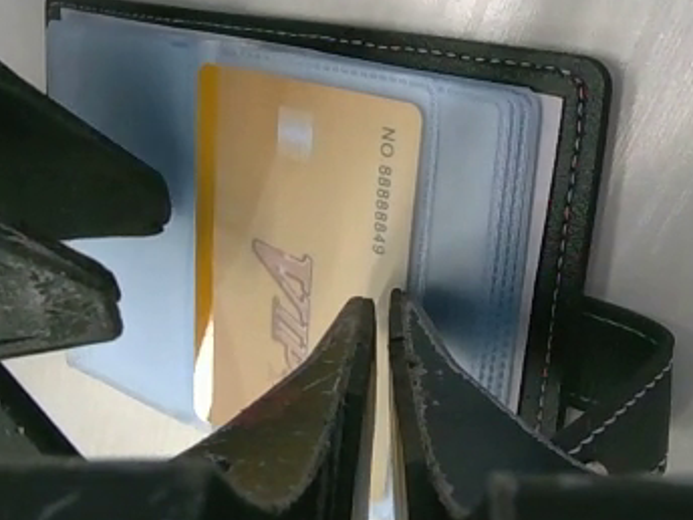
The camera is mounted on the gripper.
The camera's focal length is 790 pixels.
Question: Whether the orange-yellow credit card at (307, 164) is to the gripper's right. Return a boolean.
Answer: false

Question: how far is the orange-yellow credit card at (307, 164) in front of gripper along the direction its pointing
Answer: 0.028 m

